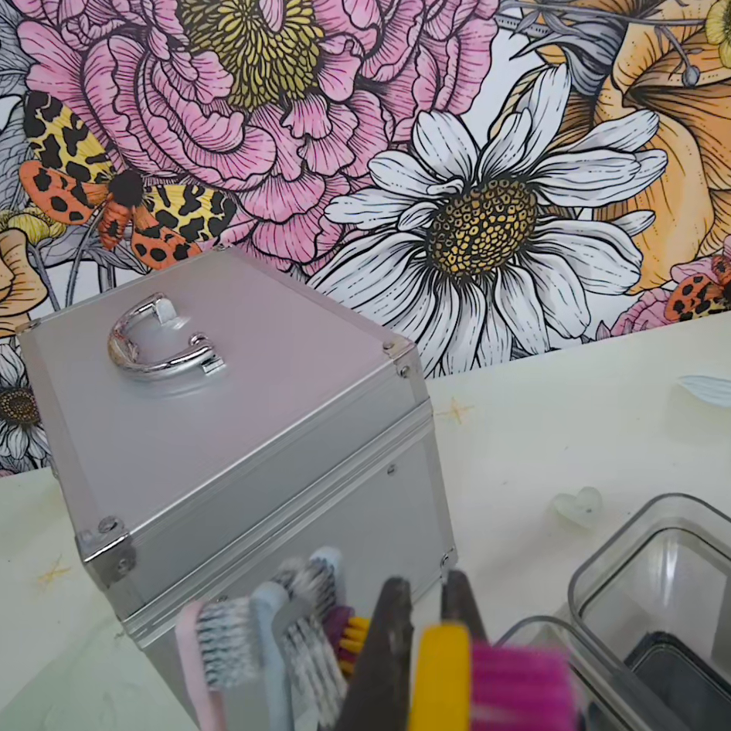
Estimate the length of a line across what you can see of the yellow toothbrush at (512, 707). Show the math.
Real size ≈ 2.1 cm
Opposite edges: (412, 707), (575, 707)
Size in the image = 575 − 412 = 163 px
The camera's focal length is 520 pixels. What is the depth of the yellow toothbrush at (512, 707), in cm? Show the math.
Distance = focal length × real size / size in the image = 520 × 2.1 / 163 = 6.7 cm
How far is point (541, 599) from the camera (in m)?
0.310
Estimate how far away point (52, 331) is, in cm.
33.8
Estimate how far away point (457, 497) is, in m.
0.384
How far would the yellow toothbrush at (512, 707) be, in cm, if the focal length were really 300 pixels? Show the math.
Distance = focal length × real size / size in the image = 300 × 2.1 / 163 = 3.9 cm
